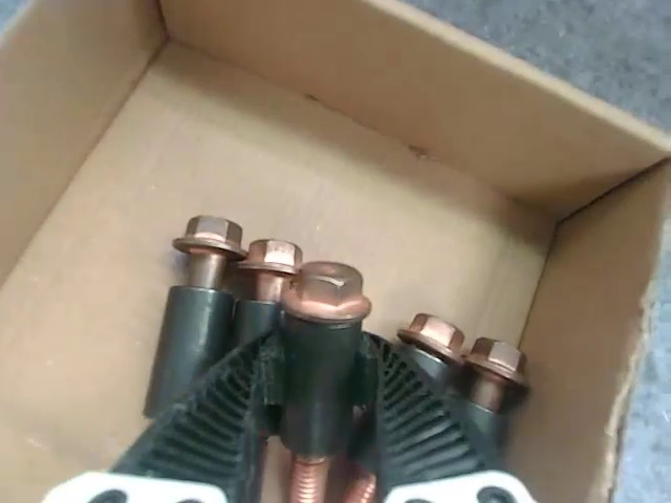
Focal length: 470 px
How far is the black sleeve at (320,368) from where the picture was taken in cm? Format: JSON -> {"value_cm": 10.7}
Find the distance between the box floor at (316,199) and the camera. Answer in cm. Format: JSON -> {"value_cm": 15.4}
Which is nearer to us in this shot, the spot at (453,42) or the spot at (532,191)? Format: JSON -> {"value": "spot at (453,42)"}
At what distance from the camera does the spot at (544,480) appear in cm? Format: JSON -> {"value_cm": 11.3}
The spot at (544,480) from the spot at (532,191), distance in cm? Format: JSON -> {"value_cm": 8.6}
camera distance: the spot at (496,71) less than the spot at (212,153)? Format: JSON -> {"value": true}
